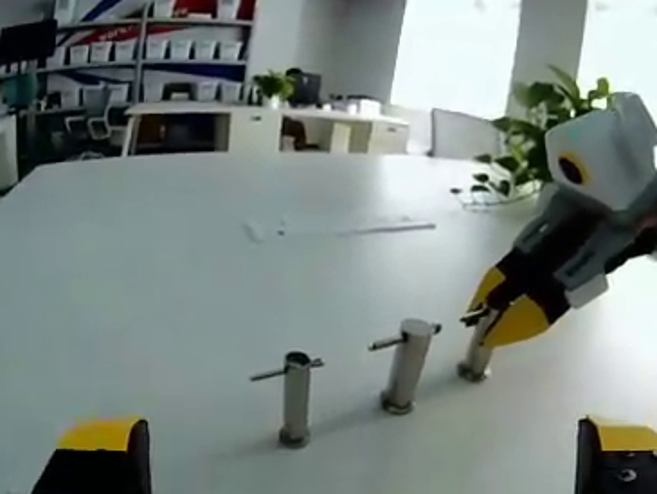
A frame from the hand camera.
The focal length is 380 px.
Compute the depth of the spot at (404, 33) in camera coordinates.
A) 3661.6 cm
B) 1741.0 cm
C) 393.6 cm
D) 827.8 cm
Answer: C) 393.6 cm
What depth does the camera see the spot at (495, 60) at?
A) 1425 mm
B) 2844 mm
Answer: B) 2844 mm
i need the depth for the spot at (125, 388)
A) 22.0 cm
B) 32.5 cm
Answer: A) 22.0 cm
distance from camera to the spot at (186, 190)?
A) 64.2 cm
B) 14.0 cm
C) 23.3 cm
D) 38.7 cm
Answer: A) 64.2 cm
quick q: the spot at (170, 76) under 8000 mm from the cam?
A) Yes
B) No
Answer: A) Yes
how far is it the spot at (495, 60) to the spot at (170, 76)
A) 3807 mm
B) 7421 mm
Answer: A) 3807 mm
